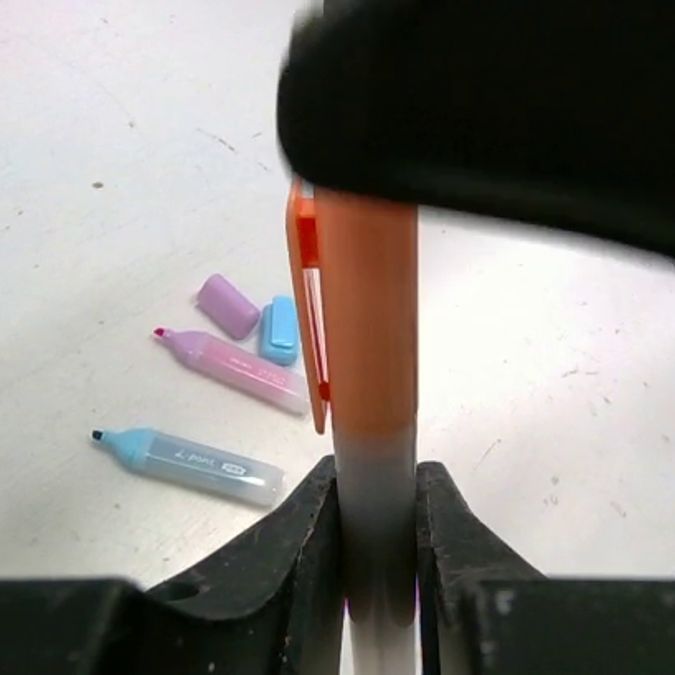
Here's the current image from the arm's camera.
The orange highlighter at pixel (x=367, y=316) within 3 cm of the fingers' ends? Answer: no
